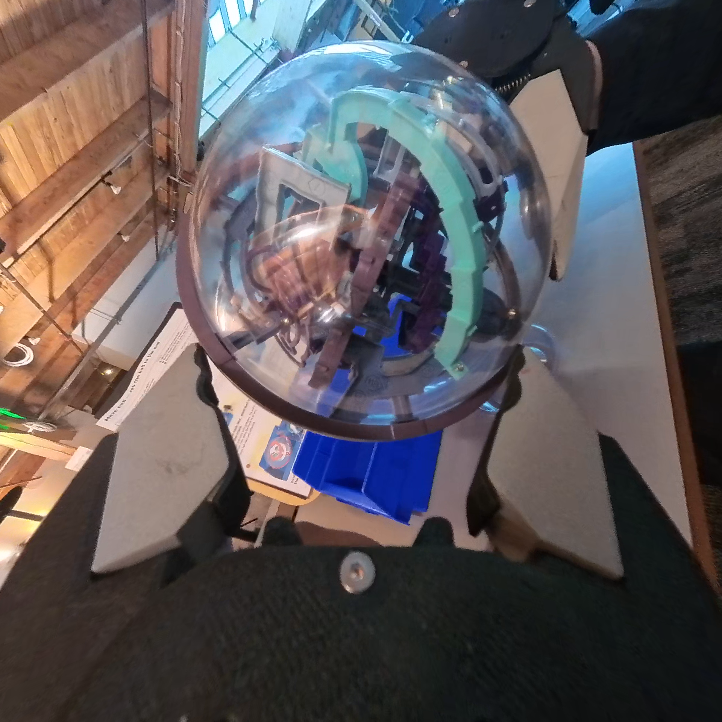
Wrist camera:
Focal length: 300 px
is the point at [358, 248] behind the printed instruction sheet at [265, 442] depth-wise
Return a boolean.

False

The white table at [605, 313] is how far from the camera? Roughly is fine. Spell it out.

Twenty-nine centimetres

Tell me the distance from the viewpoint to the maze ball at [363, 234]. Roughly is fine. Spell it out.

Ten centimetres

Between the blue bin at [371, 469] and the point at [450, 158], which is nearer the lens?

The point at [450, 158]

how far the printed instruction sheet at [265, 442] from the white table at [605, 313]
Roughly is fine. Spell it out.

Fifty-one centimetres

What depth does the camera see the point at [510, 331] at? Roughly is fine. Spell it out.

Eleven centimetres

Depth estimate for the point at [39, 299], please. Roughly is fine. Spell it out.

Four hundred ten centimetres

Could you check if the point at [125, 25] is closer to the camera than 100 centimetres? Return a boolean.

False

